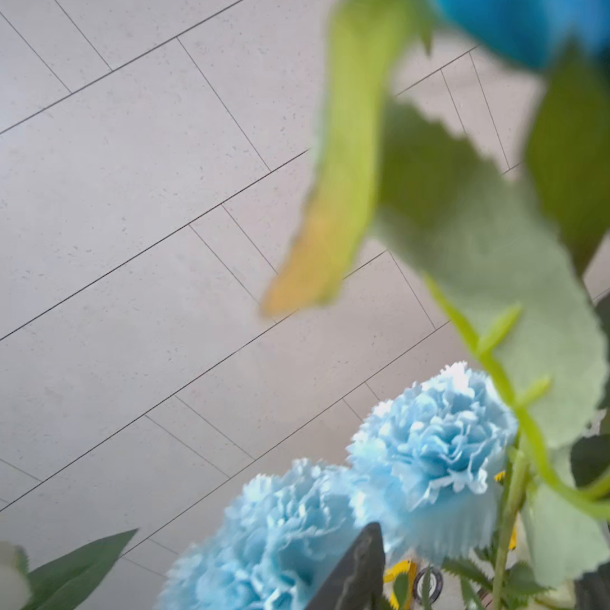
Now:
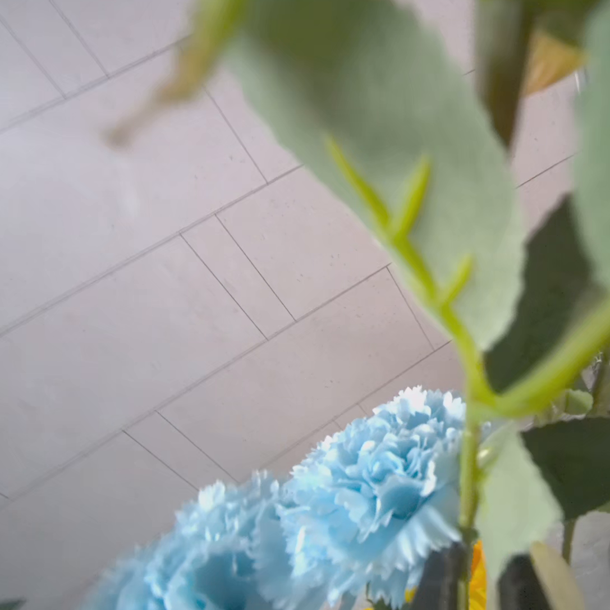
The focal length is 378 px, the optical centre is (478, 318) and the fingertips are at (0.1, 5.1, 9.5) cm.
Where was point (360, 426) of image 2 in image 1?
[410, 402]
